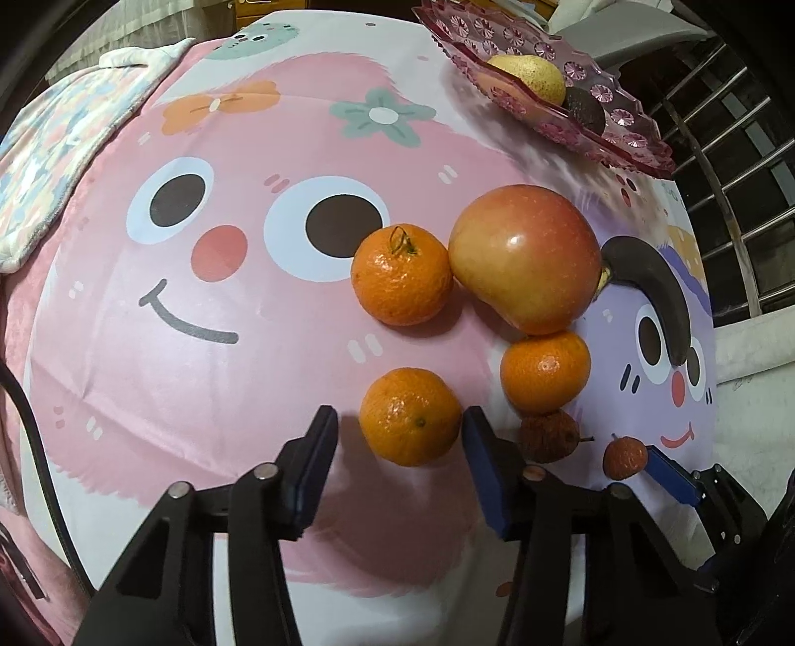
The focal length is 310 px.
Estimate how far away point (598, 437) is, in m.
0.156
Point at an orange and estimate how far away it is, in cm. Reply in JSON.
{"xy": [410, 413], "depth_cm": 10.7}
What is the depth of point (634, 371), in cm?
17.3
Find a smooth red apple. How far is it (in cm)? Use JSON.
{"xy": [522, 247], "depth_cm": 9.6}
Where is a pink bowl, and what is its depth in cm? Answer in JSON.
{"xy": [625, 146], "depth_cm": 19.5}
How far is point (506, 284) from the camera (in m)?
0.102
